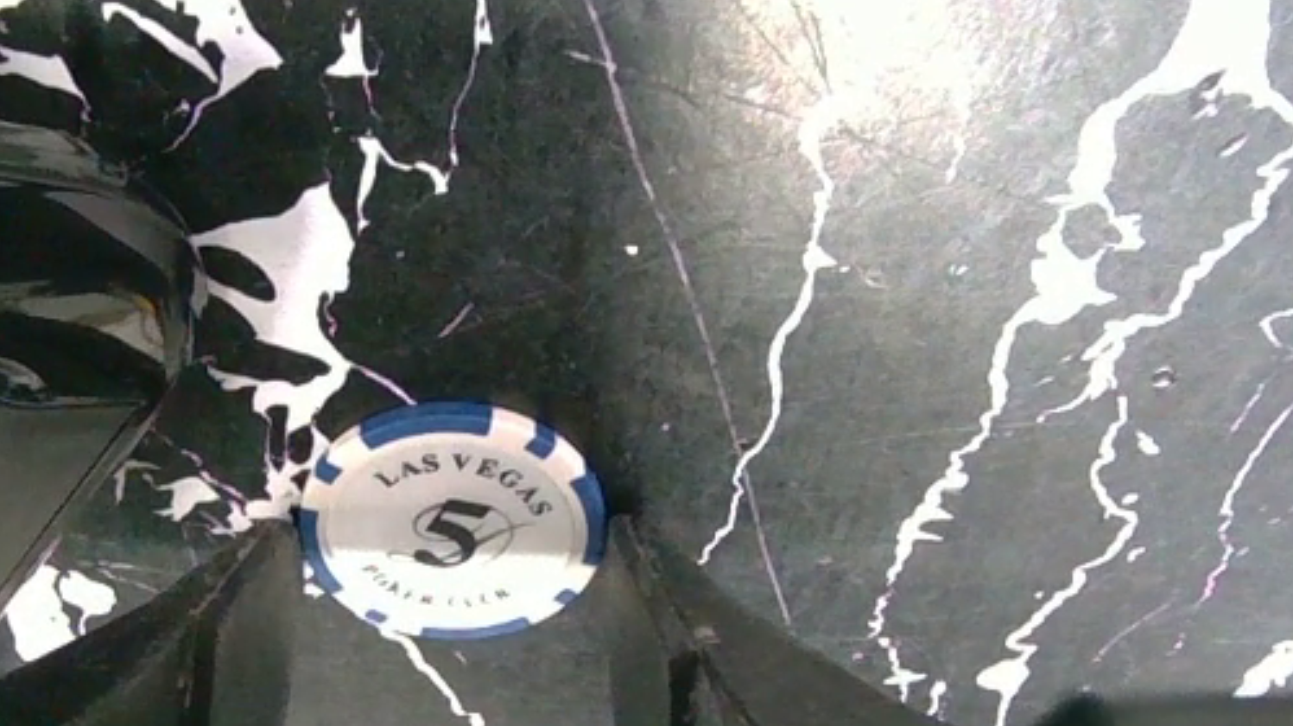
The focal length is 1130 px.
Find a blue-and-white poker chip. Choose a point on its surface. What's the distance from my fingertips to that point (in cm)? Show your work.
Where the fingertips would meet: at (445, 541), depth ≈ 14.9 cm
Blue-and-white poker chip: at (452, 514), depth ≈ 14.4 cm
Forward = object depth − fingertip depth = 14.4 − 14.9 = -0.5 cm
Right of the fingertips ≈ 0.1 cm
Down from the fingertips ≈ -0.4 cm
Straight-line distance = √(forward² + right² + down²) = √((-0.5)² + 0.1² + (-0.4)²) = 0.6 cm
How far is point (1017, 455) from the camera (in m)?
0.142
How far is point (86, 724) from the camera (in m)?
0.078
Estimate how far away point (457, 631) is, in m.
0.156
